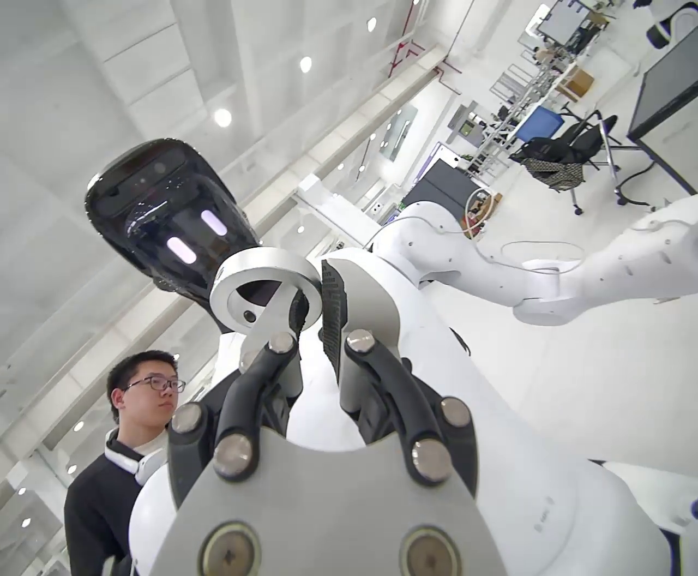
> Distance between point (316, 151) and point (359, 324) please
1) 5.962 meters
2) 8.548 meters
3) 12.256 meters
1) 5.962 meters
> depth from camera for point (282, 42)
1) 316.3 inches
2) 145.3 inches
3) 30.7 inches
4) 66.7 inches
2) 145.3 inches
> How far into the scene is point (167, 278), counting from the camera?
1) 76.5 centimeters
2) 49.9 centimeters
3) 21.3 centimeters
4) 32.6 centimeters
4) 32.6 centimeters
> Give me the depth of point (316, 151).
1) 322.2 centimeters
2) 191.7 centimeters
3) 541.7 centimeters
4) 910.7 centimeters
3) 541.7 centimeters
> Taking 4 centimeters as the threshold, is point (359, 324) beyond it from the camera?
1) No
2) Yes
2) Yes
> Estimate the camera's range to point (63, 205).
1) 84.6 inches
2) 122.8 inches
2) 122.8 inches
